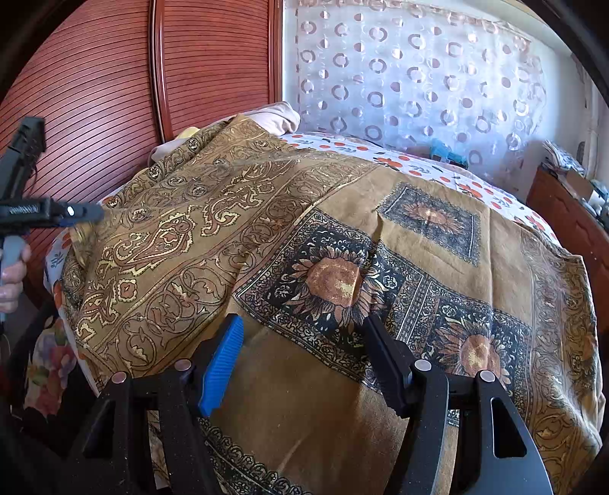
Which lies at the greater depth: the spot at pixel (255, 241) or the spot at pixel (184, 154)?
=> the spot at pixel (184, 154)
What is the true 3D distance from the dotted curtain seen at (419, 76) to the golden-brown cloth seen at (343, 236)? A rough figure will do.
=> 1944 mm
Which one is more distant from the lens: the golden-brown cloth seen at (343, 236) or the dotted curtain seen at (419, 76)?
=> the dotted curtain
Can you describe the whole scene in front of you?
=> A brown patterned cloth with dark sunflower panels is spread over a bed with a spotted sheet. Behind it is a window with a sheer patterned curtain, with reddish ribbed panelling on the left and a cluttered wooden surface on the right. Two black gripper fingers are in the foreground, and a hand holds another device at the left edge.
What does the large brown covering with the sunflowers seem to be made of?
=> Thin woven fabric
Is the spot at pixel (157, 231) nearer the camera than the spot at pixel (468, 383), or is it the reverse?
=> the spot at pixel (468, 383)
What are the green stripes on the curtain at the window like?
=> The curtain has rings and dots, not green stripes.
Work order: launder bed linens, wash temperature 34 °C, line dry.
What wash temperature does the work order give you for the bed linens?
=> The work order gives a wash temperature of 34 °C.
